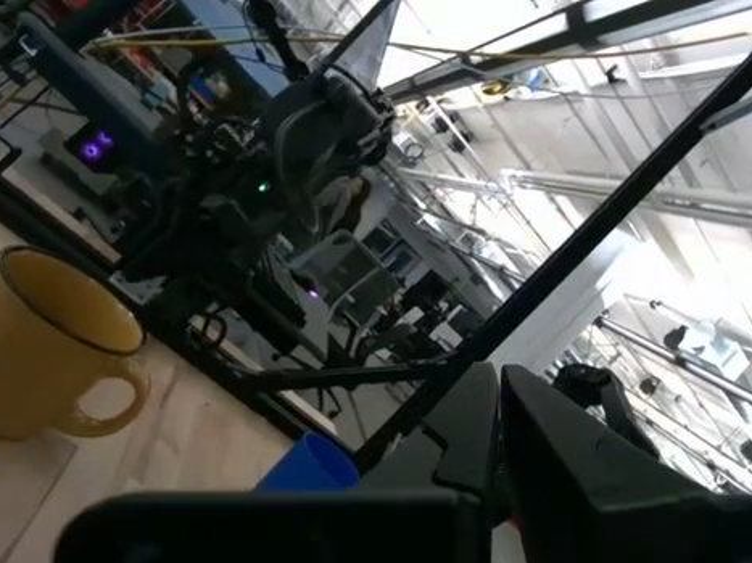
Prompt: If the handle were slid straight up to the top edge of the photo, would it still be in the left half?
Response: yes

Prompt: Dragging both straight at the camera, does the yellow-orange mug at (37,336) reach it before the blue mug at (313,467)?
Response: yes

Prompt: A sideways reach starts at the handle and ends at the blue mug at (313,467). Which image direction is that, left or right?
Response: right

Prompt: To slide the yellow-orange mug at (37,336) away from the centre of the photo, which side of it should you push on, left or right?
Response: right

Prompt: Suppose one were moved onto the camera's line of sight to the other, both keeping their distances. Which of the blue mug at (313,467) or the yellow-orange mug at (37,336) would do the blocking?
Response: the yellow-orange mug

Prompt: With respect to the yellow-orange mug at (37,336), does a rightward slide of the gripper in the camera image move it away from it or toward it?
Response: away from it

